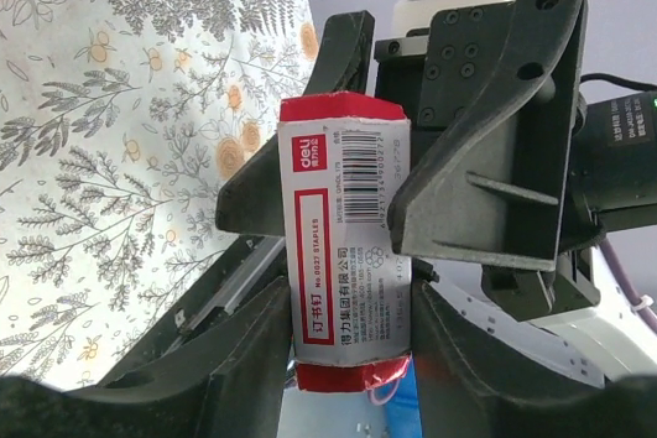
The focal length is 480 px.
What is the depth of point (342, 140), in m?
0.128
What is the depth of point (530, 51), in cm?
15.6
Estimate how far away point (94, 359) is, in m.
0.291
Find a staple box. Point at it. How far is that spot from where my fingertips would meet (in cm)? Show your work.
Where the fingertips would meet: at (348, 287), depth ≈ 14.9 cm
Staple box: at (348, 234), depth ≈ 12.9 cm
Forward = object depth - fingertip depth = 12.9 - 14.9 = -2.0 cm
Right of the fingertips ≈ 0.1 cm
Down from the fingertips ≈ -1.7 cm
Straight-line distance = √(forward² + right² + down²) = √((-2.0)² + 0.1² + (-1.7)²) = 2.6 cm
